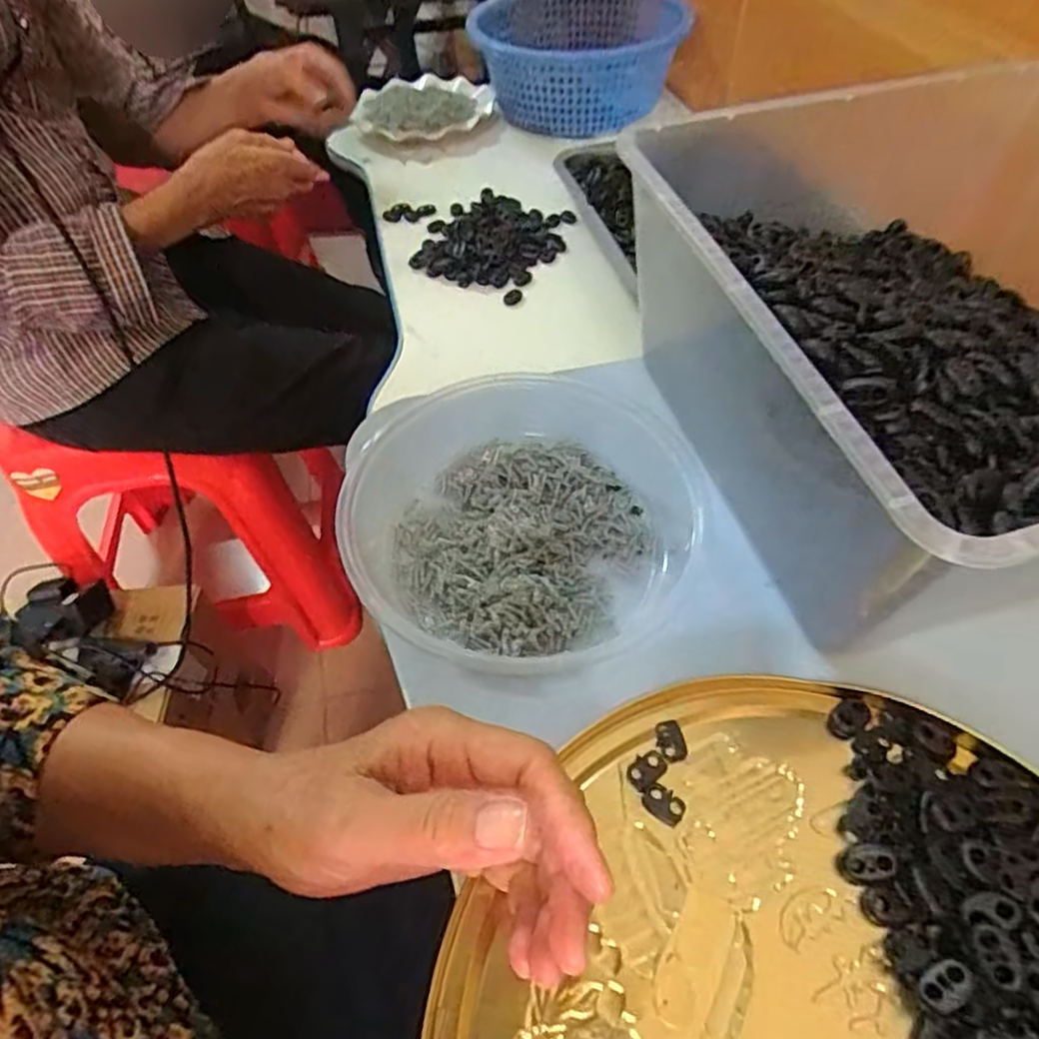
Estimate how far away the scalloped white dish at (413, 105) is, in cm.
90.9
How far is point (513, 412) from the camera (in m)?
0.351
